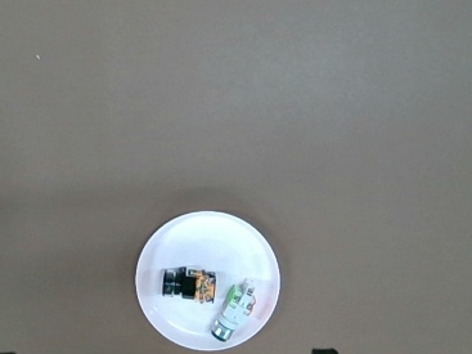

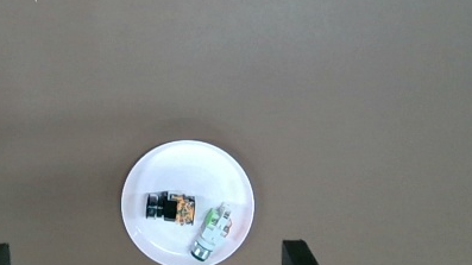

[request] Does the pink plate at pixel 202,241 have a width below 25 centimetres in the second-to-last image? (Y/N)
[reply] Y
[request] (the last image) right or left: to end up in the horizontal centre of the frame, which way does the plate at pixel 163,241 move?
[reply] Right
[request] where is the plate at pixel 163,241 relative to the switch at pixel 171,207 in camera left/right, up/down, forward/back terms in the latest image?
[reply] Left by 1.2 centimetres, down by 5.6 centimetres, forward by 2.4 centimetres
